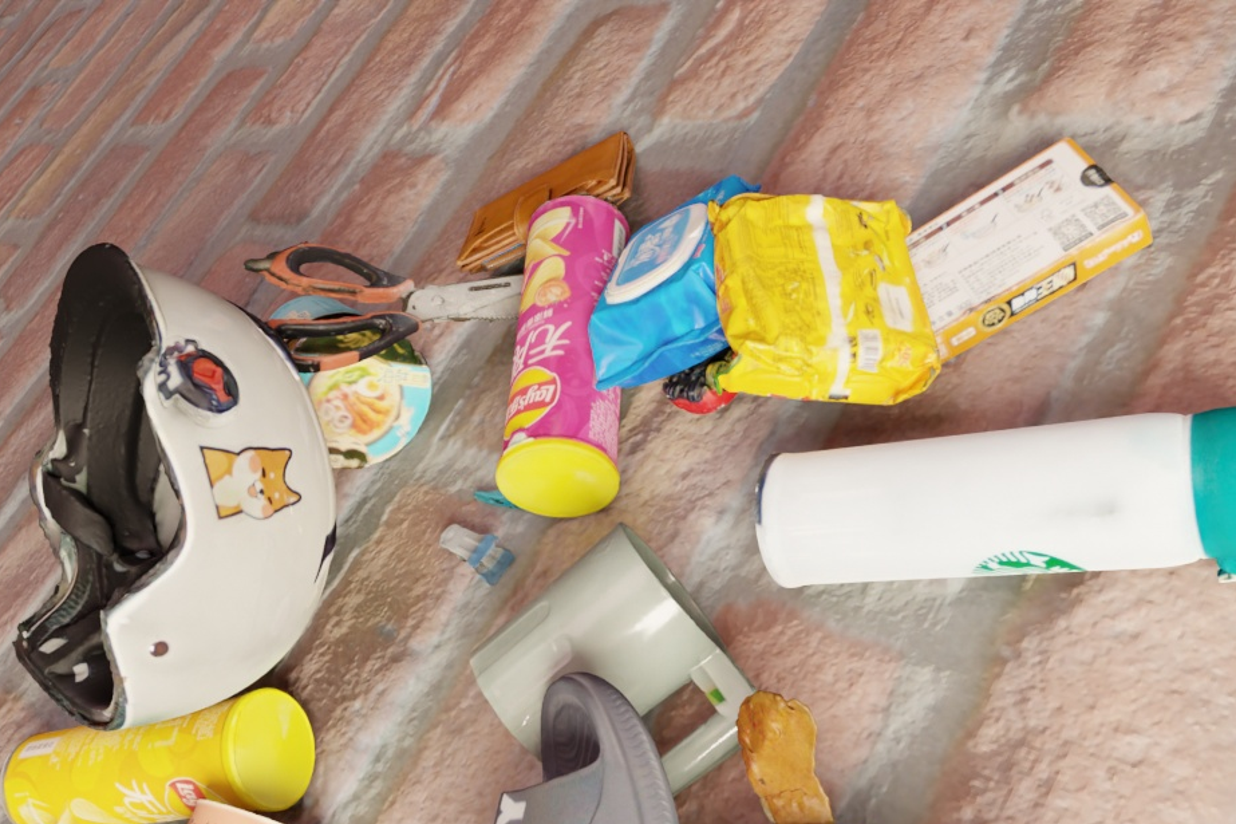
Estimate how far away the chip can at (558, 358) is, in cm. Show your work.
Opposite edges: (566, 195), (556, 518)
True size across the line of sight ≈ 20.1 cm
Apparent size = √((566 − 556)² + (518 − 195)²) = 323 px
Focal length ≈ 1230 px
Depth = focal length × true size / apparent size = 1230 × 20.1 / 323 = 76.5 cm
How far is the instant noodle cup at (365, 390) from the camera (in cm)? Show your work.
Opposite edges: (316, 295), (383, 462)
True size across the line of sight ≈ 12.9 cm
Apparent size = √((383 − 316)² + (462 − 295)²) = 180 px
Depth = focal length × true size / apparent size = 1230 × 12.9 / 180 = 88.2 cm
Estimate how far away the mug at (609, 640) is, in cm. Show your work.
Opposite edges: (540, 596), (700, 778)
True size across the line of sight ≈ 12.0 cm
Apparent size = √((700 − 540)² + (778 − 596)²) = 242 px
Depth = focal length × true size / apparent size = 1230 × 12.0 / 242 = 61.0 cm
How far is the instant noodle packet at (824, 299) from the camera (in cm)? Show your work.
Opposite edges: (709, 370), (939, 370)
True size across the line of sight ≈ 11.8 cm
Apparent size = 939 − 709 = 230 px
Depth = focal length × true size / apparent size = 1230 × 11.8 / 230 = 63.1 cm
